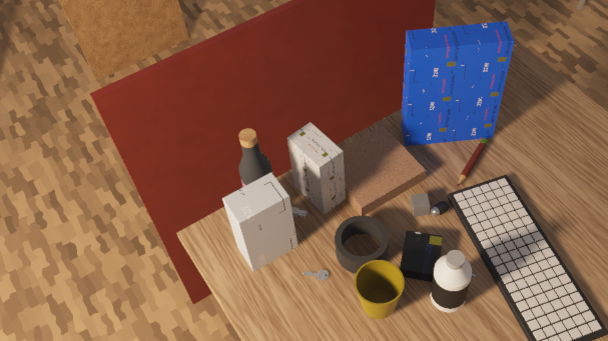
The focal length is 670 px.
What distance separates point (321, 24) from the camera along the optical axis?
163.0cm

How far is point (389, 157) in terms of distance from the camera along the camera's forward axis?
135.4 cm

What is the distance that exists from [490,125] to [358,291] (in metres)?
0.484

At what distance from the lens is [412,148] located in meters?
1.405

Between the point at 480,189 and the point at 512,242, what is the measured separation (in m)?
0.129

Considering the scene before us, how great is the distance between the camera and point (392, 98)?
6.635 ft

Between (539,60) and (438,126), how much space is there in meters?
0.357

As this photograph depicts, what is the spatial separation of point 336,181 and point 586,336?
0.515 metres

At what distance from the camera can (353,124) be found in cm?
200.1

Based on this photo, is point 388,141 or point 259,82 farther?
point 259,82

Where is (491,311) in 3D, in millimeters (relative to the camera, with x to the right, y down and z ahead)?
(331, 250, 1175)

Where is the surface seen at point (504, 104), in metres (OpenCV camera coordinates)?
(0.442, -0.146, 1.457)

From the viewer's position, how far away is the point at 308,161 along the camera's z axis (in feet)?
4.027

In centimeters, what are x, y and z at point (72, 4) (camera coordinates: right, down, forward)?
(-87.1, -62.7, 254.8)

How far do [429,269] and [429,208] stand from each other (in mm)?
136

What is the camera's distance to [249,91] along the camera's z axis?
165.4cm

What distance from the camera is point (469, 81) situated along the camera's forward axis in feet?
4.137

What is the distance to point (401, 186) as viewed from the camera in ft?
4.322

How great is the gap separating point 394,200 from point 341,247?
176mm
